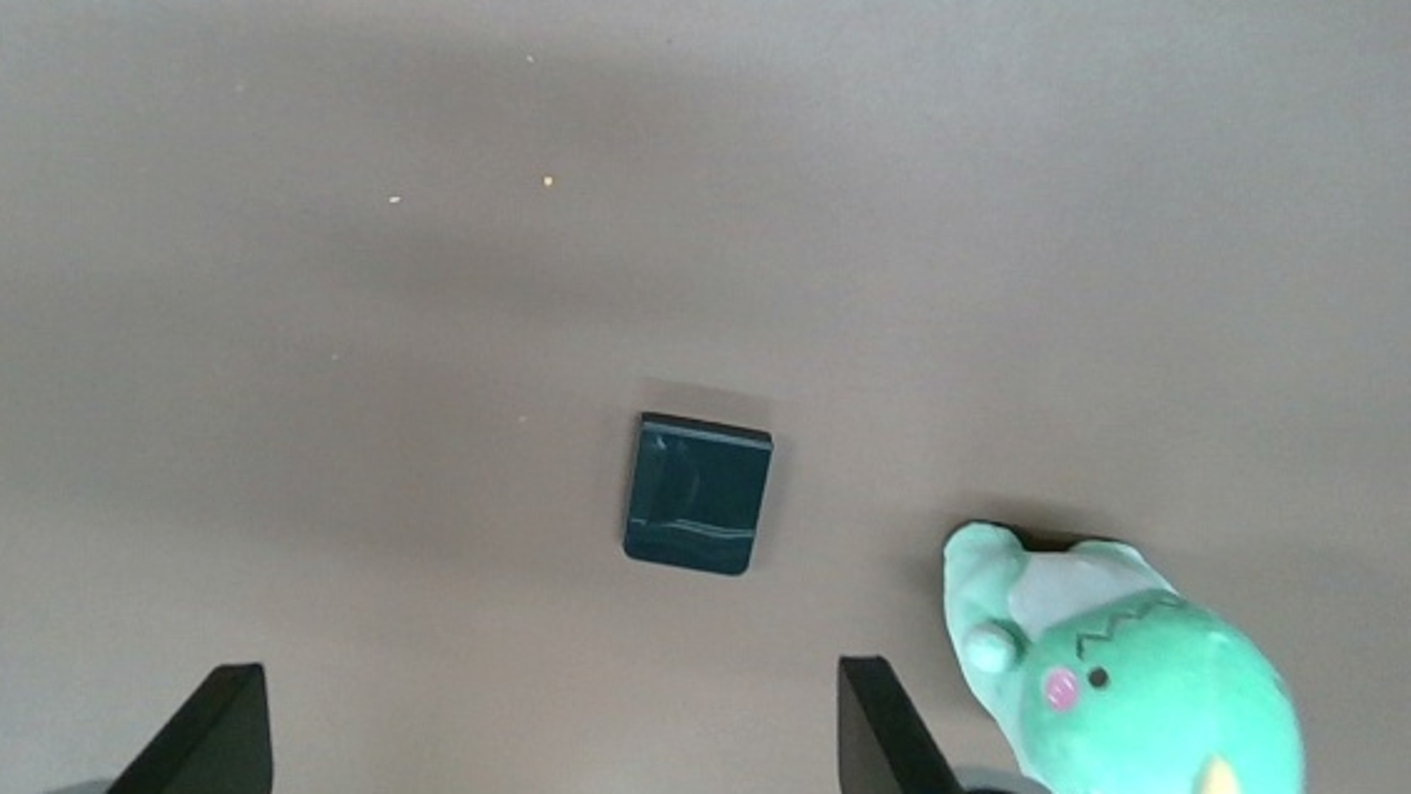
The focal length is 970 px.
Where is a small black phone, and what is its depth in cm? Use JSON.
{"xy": [700, 490], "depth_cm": 52.8}
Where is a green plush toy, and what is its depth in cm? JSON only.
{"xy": [1127, 687], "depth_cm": 37.1}
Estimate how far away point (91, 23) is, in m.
0.498
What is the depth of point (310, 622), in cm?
59.2
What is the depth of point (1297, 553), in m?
0.505
